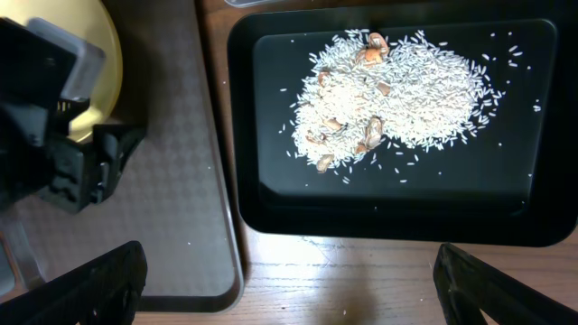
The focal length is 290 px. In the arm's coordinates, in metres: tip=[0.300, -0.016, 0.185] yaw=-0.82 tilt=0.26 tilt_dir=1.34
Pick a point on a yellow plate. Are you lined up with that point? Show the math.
Yellow plate: pixel (81, 16)
Going straight down, the gripper lands at: (317, 156)
Error right in the image ≈ -0.234 m
Error up in the image ≈ 0.132 m
Image right, in the arm's axes = (cos(yaw), sin(yaw)) = (cos(-0.82), sin(-0.82)) = (0.682, -0.731)
Image up, in the arm's axes = (-sin(yaw), cos(yaw)) = (0.731, 0.682)
Move = error right * image right + error up * image up = -0.234 * (0.682, -0.731) + 0.132 * (0.731, 0.682) = (-0.063, 0.261) m
Goal = tip + move = (0.300, -0.016) + (-0.063, 0.261) = (0.237, 0.245) m
Distance to move = sqrt((-0.063)^2 + 0.261^2) = 0.268 m
Lined up (within 0.02 m)? 0.268 >= 0.02, so no
